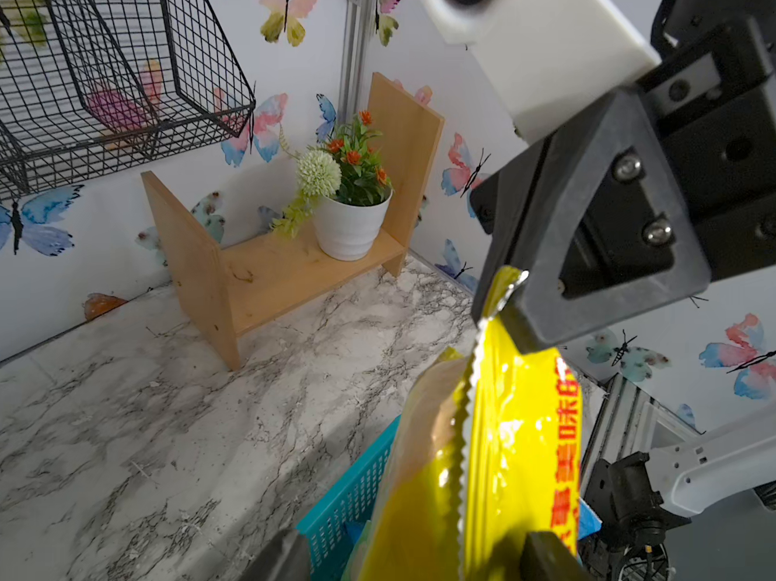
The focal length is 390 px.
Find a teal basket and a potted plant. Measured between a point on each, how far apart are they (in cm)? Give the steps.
Teal basket: at (345, 504), depth: about 43.3 cm
Potted plant: at (345, 194), depth: about 61.0 cm
Difference across the image: about 37.8 cm
Depth difference = 61.0 - 43.3 = 17.7 cm
Straight-line distance = sqrt(difference across the image^2 + depth difference^2) = sqrt(37.8^2 + 17.7^2) = 41.7 cm
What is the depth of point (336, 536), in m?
0.450
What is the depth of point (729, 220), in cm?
11.6
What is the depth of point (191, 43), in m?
0.495
